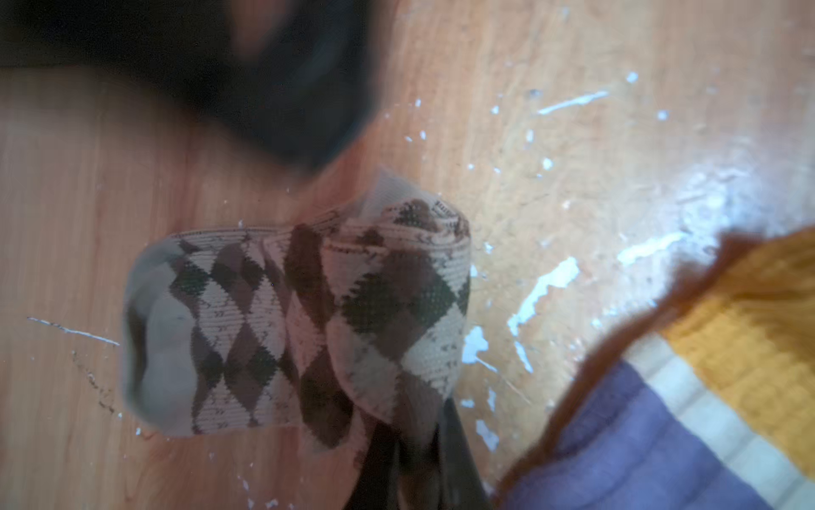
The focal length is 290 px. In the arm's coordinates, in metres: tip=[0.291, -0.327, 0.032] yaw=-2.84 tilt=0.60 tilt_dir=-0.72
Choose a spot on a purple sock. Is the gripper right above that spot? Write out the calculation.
Purple sock: at (652, 440)
Going straight down, the gripper lands at: (428, 386)
Offset right in the picture: about 0.069 m
Offset up in the picture: about -0.001 m
Picture right, in the arm's axes = (cos(yaw), sin(yaw)) = (cos(-2.84), sin(-2.84)) = (-0.955, -0.297)
Picture up, in the arm's axes = (-sin(yaw), cos(yaw)) = (0.297, -0.955)
Move = offset right * picture right + offset up * picture up = 0.069 * (-0.955, -0.297) + (-0.001) * (0.297, -0.955) = (-0.066, -0.020) m
Goal = tip + move = (0.291, -0.327) + (-0.066, -0.020) = (0.225, -0.347) m
Length of the move = sqrt((-0.066)^2 + (-0.020)^2) = 0.069 m
Lined up (within 0.02 m)? 0.069 >= 0.02, so no
